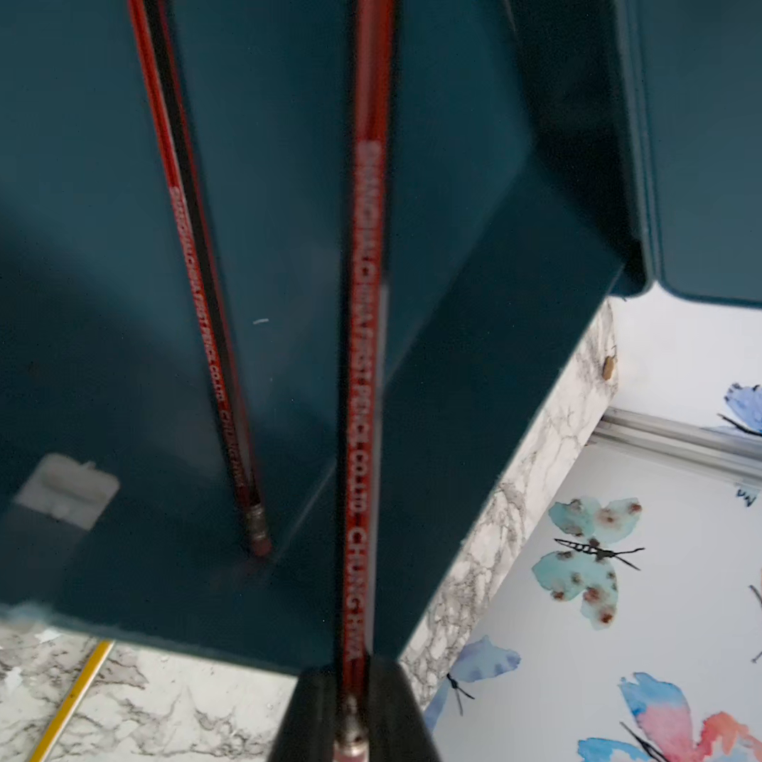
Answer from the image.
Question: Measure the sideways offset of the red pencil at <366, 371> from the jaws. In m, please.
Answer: right 0.004 m

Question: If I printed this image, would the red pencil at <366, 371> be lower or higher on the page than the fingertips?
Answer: higher

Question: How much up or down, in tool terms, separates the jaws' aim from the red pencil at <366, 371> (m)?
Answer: up 0.061 m

